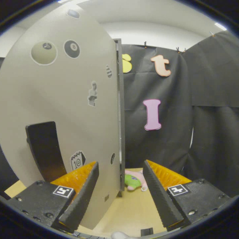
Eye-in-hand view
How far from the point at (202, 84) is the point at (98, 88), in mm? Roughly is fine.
935 millimeters
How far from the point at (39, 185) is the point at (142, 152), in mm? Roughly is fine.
1005 millimeters
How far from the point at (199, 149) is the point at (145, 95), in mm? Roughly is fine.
781 millimeters
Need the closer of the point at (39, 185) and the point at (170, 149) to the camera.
the point at (39, 185)
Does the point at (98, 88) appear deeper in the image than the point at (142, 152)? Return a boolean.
false
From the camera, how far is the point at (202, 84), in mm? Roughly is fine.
694 millimeters
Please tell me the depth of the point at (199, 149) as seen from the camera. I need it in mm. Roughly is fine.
791 millimeters
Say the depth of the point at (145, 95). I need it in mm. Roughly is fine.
913 millimeters
